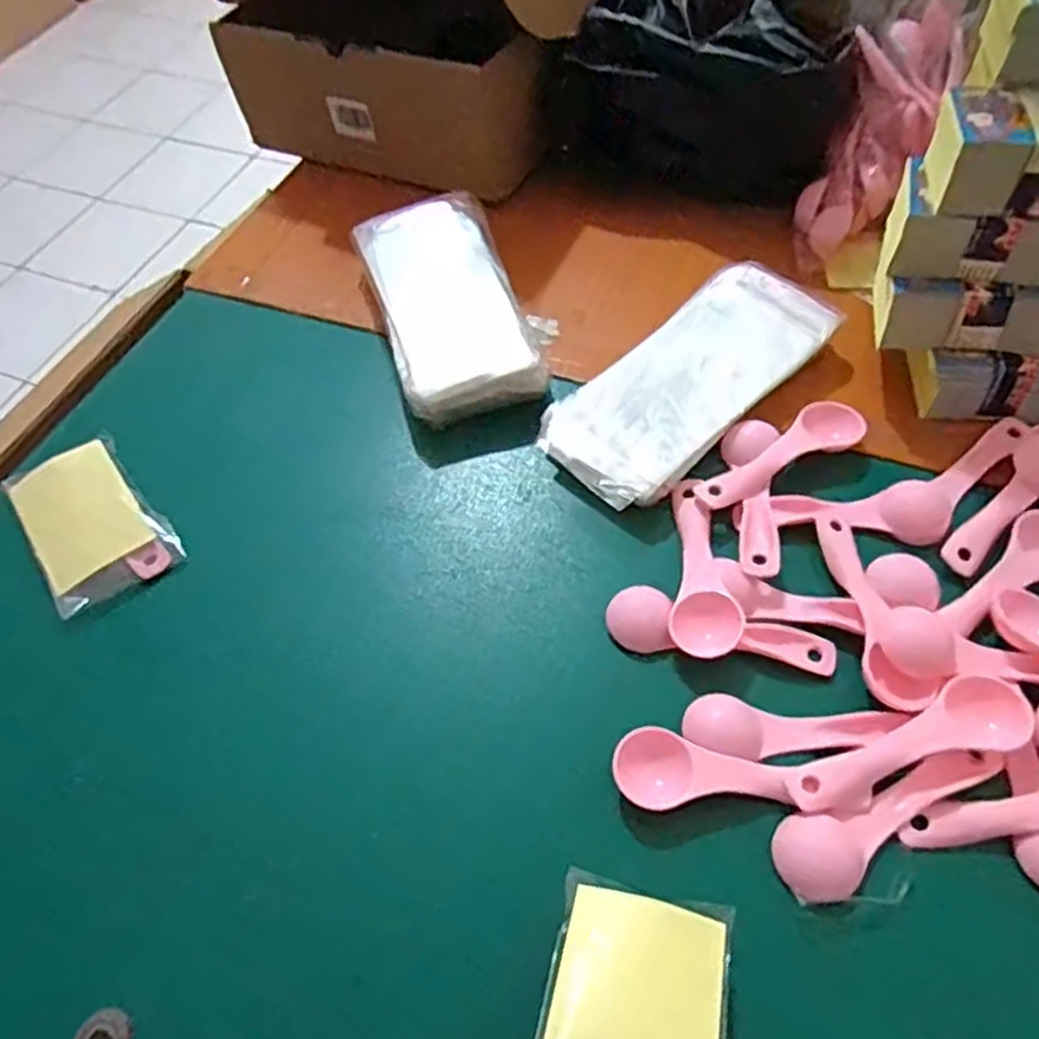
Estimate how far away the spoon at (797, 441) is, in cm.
45.1
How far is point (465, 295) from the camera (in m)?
0.506
